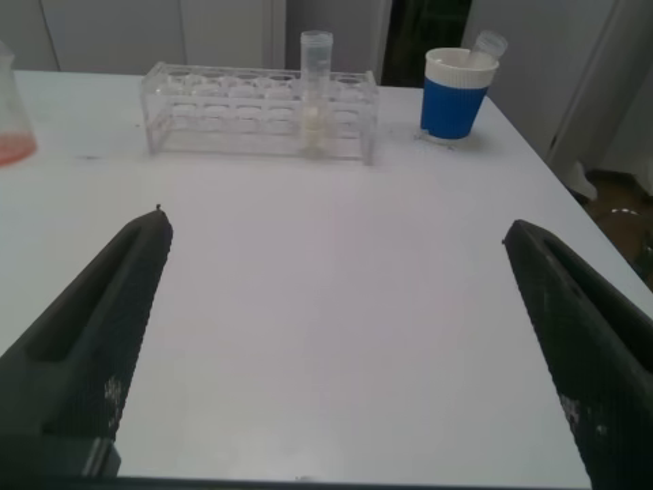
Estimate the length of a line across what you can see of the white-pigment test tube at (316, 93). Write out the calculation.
Actual size ≈ 12.2 cm
Opposite edges: (315, 157), (317, 32)
Apparent size = √((317 - 315)² + (157 - 32)²) = 125 px
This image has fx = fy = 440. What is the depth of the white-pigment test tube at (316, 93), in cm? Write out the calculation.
Distance = focal length × actual size / apparent size = 440 × 12.2 / 125 = 42.9 cm
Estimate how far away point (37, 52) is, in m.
1.316
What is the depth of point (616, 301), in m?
0.090
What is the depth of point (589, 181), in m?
1.793
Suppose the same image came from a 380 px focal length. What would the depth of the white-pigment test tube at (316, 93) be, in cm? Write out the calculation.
Distance = focal length × actual size / apparent size = 380 × 12.2 / 125 = 37.1 cm
